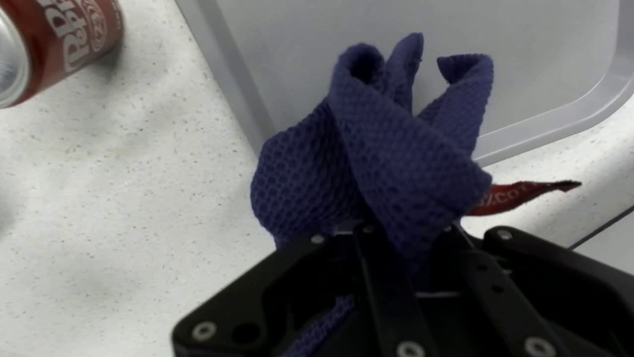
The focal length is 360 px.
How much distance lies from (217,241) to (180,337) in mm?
260

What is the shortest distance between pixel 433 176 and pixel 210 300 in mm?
75

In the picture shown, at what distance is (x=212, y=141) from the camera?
0.925 ft

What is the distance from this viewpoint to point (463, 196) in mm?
116

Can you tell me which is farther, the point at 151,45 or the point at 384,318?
the point at 151,45

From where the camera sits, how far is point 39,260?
0.319 metres

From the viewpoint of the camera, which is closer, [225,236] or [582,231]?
[225,236]

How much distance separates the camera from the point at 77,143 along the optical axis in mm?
271

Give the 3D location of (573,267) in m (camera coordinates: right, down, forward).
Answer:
(0.072, 0.026, 0.102)

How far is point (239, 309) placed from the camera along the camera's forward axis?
88 millimetres

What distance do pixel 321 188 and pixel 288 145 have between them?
2.2 cm

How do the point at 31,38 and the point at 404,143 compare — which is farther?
the point at 31,38

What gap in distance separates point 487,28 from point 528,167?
140 mm

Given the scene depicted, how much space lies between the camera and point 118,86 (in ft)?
0.833

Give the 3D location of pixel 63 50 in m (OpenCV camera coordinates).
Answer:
(-0.118, -0.057, 0.166)

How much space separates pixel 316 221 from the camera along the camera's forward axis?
0.145 metres

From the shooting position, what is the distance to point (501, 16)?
0.840 ft

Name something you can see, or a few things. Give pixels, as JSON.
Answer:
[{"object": "red tag", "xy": [520, 196]}]
